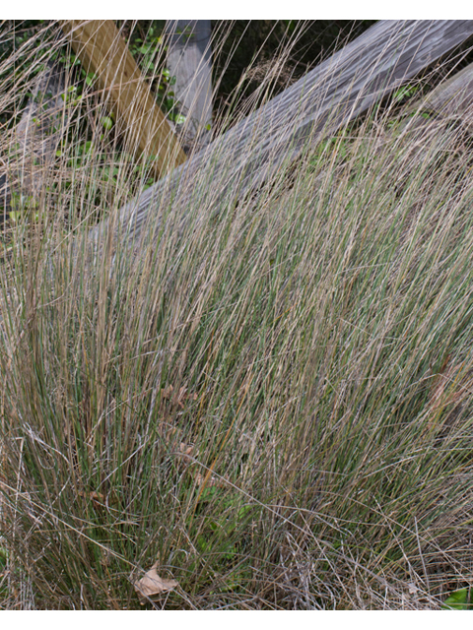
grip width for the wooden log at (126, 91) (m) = 0.11
